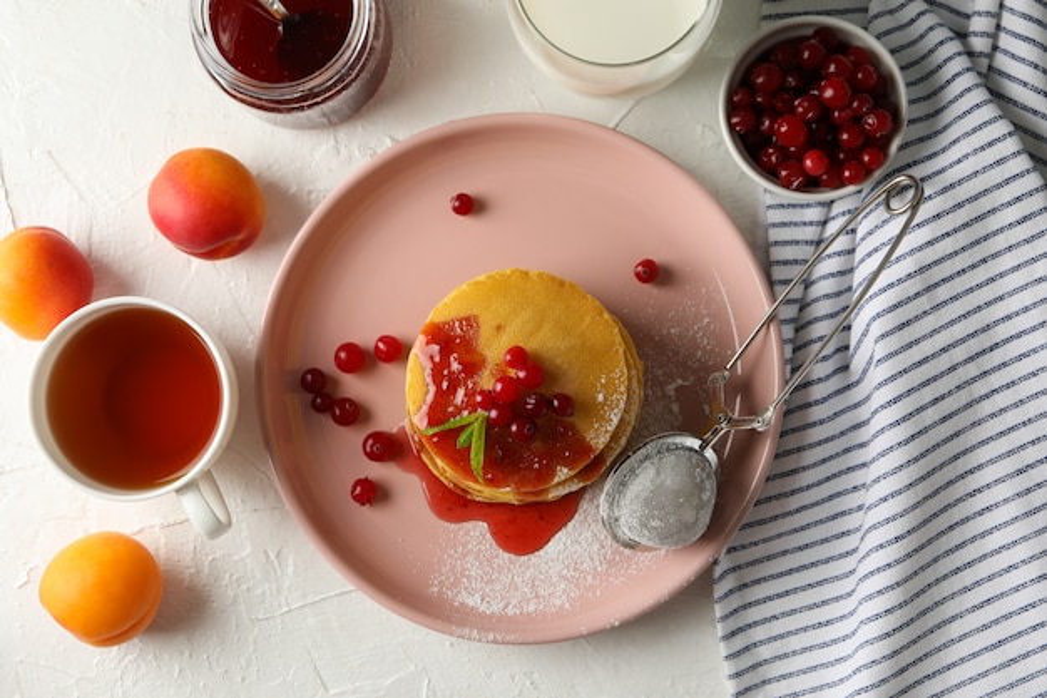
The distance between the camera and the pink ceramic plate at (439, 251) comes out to 650 mm.
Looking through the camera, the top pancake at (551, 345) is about 618 mm away.
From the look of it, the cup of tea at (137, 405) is 633 mm from the camera.
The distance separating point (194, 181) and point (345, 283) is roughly 76 mm.
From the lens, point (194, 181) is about 628 mm away.
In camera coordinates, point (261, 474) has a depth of 655 mm.
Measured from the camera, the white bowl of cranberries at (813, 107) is 616 mm away.
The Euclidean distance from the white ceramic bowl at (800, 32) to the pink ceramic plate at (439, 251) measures 176 mm.
